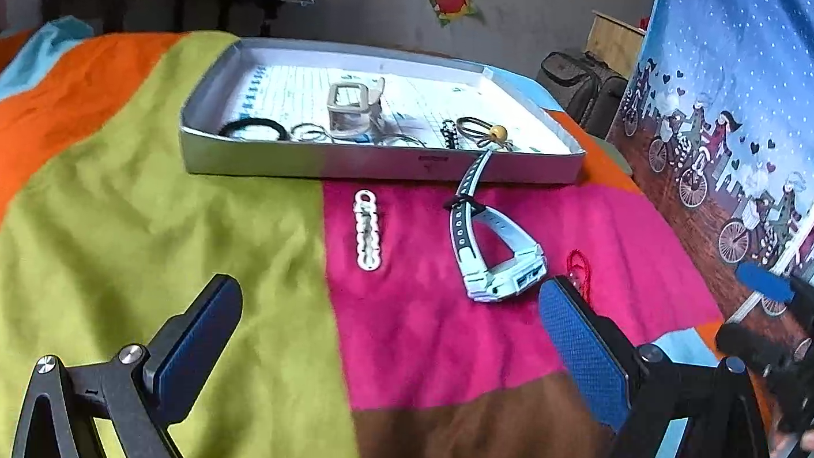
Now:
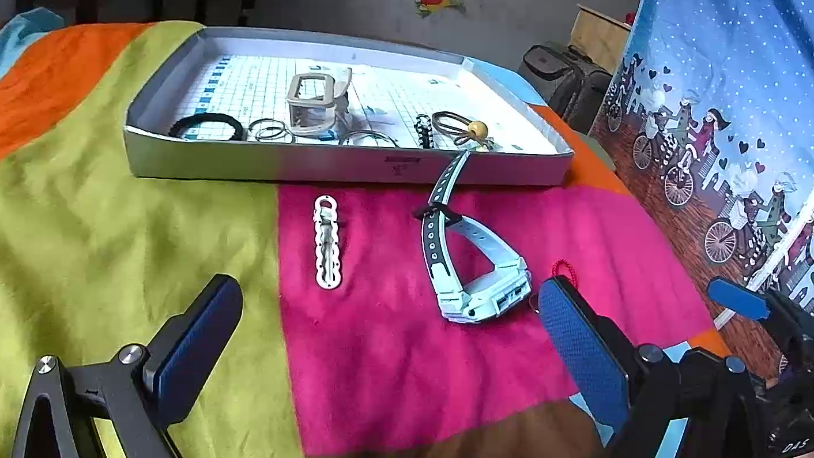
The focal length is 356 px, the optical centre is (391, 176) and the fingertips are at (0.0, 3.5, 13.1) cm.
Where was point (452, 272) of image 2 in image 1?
[477, 255]
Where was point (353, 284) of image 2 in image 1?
[391, 266]
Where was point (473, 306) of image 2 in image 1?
[496, 284]
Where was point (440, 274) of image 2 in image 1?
[467, 257]
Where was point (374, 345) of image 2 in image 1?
[410, 319]
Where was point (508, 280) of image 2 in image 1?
[527, 262]
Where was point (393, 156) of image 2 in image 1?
[424, 155]
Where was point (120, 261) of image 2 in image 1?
[180, 246]
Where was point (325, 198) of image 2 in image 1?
[364, 193]
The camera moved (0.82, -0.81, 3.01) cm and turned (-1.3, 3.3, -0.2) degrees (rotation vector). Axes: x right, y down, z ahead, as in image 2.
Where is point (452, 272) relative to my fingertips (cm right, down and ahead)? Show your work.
Match in image 1: (477, 255)
Lens distortion: small
With the camera's turn undone = (477, 255) rotated by (1.3, -3.3, 0.2) degrees = (455, 246)
Shift in y = 246 - 272 = -26 px
Pixels from centre = 246 - 176 = 70 px
Depth = (focal length * move down - pixels from centre * move ahead) / shift = (356 * (-0.81) - 70 * 3.01) / (-26) = (-288.36 - 210.7) / (-26) = -499.06 / (-26) = 19.2 cm
Right of the camera ~ 3.4 cm
Down from the camera ~ 5.4 cm
Offset = (right, down, depth) - fingertips = (3.4, 5.4, 19.2) - (0.0, 3.5, 13.1) = (3.4, 1.9, 6.1) cm
Between the fingers? no
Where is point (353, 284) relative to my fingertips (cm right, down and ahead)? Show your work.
Match in image 1: (391, 266)
Lens distortion: too large to triangulate
Depth ~ 19.0 cm
Right of the camera ~ -2.1 cm
Down from the camera ~ 5.9 cm
Offset = (right, down, depth) - fingertips = (-2.1, 5.9, 19.0) - (0.0, 3.5, 13.1) = (-2.1, 2.4, 5.9) cm
Between the fingers? no
